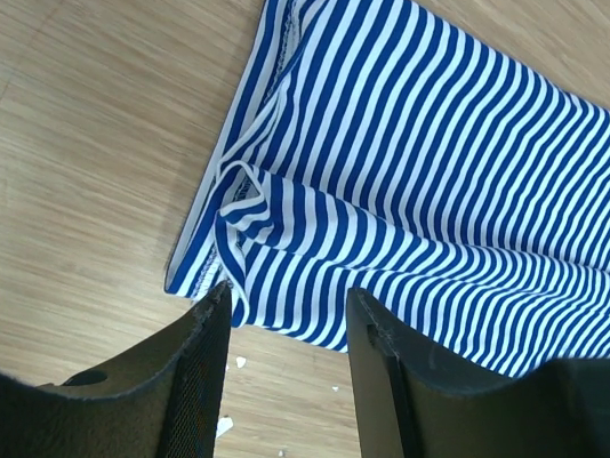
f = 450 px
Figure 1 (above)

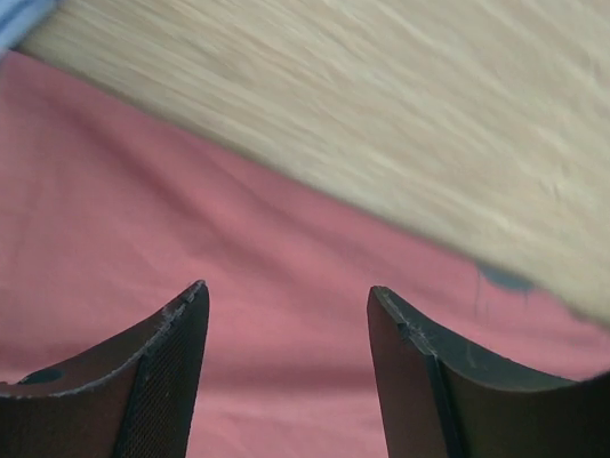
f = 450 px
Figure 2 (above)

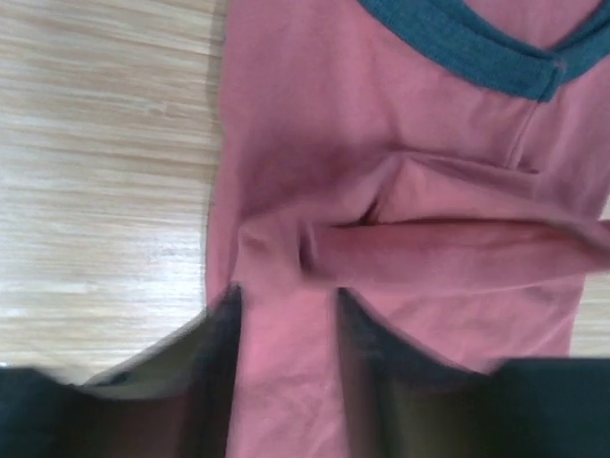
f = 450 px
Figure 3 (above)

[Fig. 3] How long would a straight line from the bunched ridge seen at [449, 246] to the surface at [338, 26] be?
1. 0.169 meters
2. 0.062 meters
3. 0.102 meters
3.
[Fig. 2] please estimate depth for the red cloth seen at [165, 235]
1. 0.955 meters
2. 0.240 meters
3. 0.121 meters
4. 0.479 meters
2.
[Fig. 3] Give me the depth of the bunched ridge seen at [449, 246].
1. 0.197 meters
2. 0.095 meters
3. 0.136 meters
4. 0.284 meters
1.
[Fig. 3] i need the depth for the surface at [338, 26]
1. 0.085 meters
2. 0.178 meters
2.
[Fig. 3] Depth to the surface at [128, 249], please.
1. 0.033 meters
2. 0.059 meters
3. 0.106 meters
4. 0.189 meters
4.
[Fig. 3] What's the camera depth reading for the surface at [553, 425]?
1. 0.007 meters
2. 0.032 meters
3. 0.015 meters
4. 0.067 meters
2.
